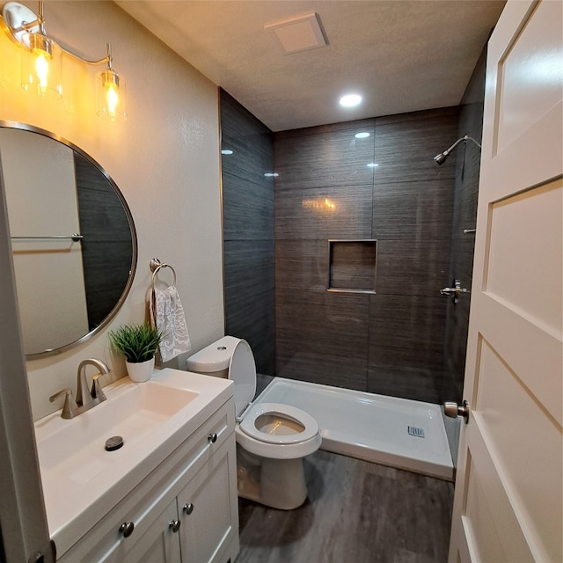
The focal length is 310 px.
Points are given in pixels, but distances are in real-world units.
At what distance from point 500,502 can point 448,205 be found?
2092 mm

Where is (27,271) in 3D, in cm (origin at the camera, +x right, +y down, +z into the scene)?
(-84, -3, 102)

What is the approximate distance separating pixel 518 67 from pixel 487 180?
28 centimetres

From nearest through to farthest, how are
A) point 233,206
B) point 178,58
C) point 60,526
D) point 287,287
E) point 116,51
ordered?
point 60,526, point 116,51, point 178,58, point 233,206, point 287,287

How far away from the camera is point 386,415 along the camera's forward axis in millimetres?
2428

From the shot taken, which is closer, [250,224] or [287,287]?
[250,224]

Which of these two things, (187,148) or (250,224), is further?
(250,224)

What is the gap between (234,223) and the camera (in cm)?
214

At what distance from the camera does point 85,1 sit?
1140 mm

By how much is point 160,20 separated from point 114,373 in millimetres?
1530

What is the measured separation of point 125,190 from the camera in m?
1.33

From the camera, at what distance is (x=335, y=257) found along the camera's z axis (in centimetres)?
277

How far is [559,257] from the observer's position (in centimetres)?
49

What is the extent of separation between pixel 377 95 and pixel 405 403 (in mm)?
2325

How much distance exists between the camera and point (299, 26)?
53.4 inches

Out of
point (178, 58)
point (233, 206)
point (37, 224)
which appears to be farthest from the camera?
point (233, 206)

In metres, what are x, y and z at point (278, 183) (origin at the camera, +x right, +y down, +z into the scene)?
(-0.03, -0.87, 2.74)

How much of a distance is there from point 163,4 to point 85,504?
171cm

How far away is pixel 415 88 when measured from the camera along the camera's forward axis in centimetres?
194

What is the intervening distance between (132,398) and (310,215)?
197 centimetres

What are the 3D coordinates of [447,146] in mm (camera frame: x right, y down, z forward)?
(1214, -988, 2256)

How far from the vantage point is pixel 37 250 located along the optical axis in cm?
104

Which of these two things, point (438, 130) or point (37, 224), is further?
point (438, 130)
